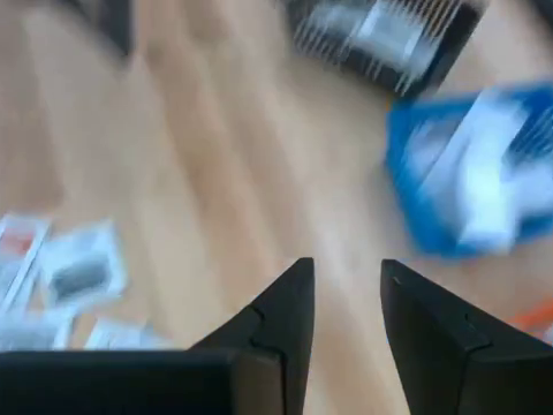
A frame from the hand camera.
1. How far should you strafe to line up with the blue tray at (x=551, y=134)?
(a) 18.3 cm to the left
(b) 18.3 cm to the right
b
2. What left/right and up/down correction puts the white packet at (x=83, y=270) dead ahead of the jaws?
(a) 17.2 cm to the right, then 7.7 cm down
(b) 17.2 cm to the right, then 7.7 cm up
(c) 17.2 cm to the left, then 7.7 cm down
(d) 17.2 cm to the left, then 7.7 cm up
c
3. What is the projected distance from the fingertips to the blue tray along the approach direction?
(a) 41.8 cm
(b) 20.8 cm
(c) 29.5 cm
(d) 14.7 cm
b
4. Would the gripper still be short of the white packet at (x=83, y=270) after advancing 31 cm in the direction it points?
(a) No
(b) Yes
a
